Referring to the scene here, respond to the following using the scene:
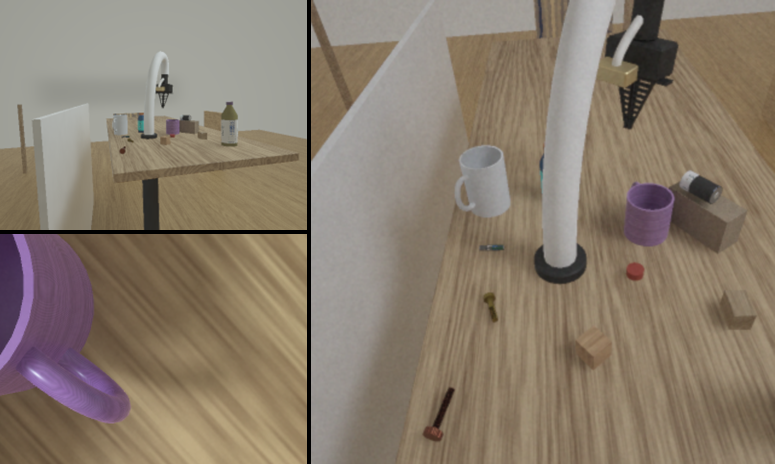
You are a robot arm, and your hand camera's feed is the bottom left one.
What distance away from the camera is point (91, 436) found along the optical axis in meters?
0.257

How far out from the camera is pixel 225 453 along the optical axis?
250 millimetres

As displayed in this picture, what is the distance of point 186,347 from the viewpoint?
25.2 centimetres

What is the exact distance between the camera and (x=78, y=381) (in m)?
0.189

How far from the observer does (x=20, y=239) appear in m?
0.178

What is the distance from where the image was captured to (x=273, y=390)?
0.813ft

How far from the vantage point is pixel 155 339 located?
254mm

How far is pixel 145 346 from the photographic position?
25.5cm
